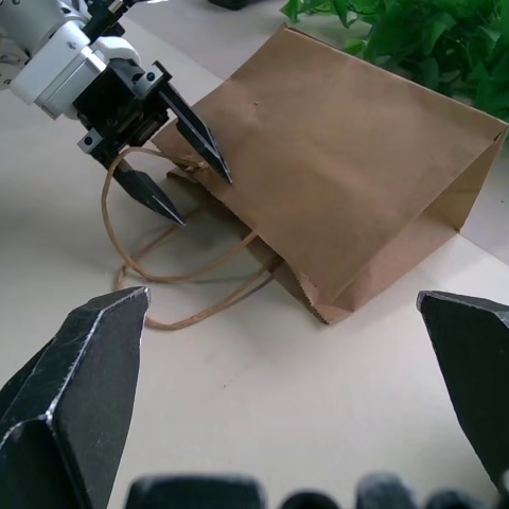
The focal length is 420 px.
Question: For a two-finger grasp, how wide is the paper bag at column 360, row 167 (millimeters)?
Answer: 144 millimeters

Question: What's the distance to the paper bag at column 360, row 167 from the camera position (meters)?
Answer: 0.260 meters

